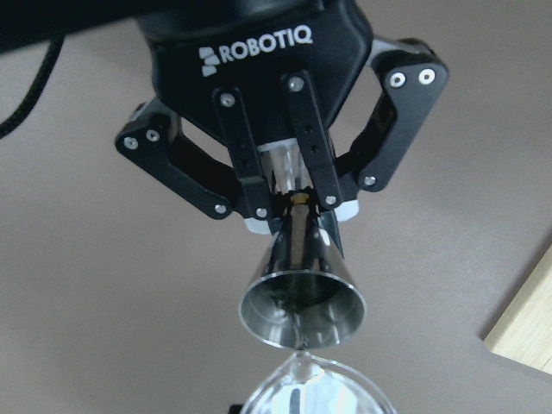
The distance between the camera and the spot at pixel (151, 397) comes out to 0.449 m.
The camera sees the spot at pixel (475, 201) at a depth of 0.375 m.
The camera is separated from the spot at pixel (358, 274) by 0.400 m.
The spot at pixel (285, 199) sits 0.182 m from the camera.
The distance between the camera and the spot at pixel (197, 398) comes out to 0.450 m.
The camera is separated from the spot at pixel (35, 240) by 0.383 m.
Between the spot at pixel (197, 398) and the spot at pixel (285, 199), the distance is 0.360 m.
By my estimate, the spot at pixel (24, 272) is 0.394 m from the camera.
